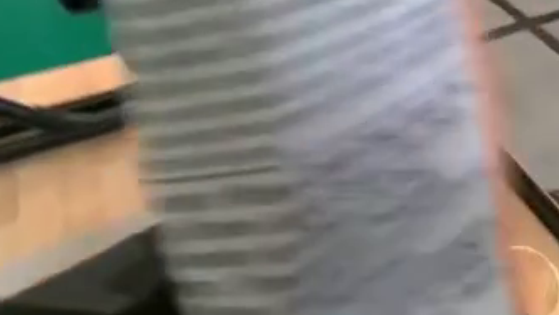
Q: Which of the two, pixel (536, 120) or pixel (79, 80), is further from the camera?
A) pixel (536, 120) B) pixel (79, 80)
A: A) pixel (536, 120)
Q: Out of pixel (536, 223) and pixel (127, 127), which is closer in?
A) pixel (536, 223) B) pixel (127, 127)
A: A) pixel (536, 223)
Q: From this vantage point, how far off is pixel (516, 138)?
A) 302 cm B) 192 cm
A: B) 192 cm
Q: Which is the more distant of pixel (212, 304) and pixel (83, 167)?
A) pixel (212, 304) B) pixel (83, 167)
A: B) pixel (83, 167)
